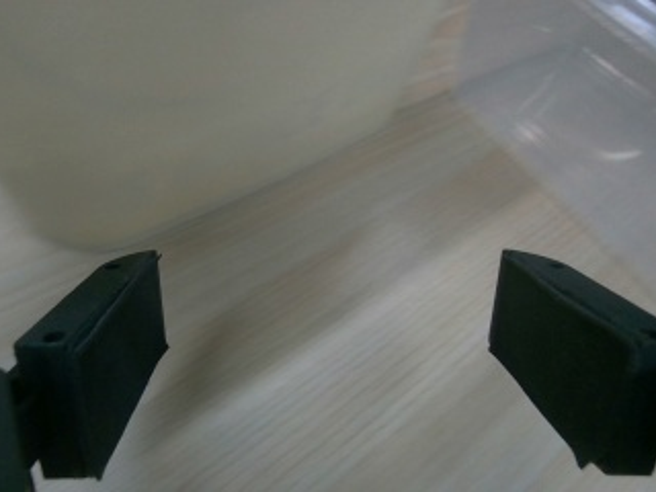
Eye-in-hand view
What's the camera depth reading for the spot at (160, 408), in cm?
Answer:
10.8 cm
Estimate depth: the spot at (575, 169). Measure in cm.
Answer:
18.0 cm
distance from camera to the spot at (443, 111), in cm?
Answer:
18.4 cm
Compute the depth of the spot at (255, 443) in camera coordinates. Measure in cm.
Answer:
10.8 cm
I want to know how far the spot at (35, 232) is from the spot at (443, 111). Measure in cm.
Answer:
15.4 cm
